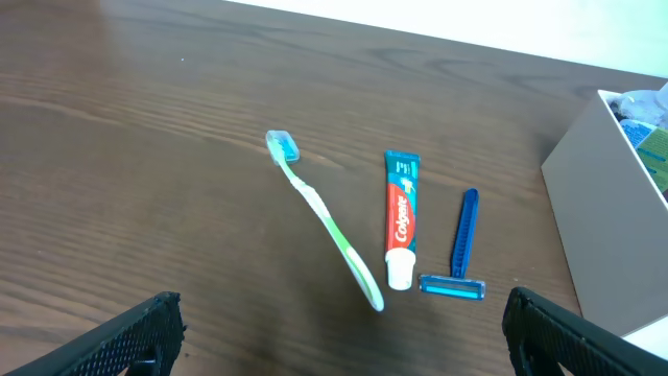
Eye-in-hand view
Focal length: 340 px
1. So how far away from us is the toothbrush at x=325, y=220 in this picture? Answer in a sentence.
From where the picture was taken, the toothbrush at x=325, y=220 is about 27.2 centimetres away.
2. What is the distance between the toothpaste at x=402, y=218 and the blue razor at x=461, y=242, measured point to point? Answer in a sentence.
The direct distance between the toothpaste at x=402, y=218 and the blue razor at x=461, y=242 works out to 5.3 centimetres.
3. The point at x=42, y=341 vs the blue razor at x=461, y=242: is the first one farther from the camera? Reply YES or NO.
NO
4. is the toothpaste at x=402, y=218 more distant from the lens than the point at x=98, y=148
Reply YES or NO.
NO
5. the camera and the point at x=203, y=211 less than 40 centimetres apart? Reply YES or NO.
YES
